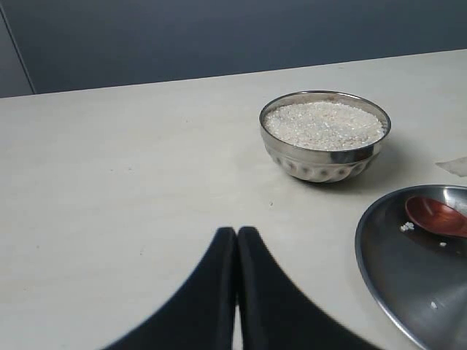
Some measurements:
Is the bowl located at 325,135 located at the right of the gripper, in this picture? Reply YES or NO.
YES.
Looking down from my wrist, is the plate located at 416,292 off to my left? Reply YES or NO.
NO.
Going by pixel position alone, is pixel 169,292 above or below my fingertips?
Below.
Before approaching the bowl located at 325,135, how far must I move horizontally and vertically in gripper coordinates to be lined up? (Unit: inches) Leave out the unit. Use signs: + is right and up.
+3.7, -1.4
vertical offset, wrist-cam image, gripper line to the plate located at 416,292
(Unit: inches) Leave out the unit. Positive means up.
-5.0
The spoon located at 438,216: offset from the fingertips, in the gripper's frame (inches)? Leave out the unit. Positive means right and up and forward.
+7.5, -3.8, +7.8
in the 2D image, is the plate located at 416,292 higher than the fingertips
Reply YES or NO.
NO.
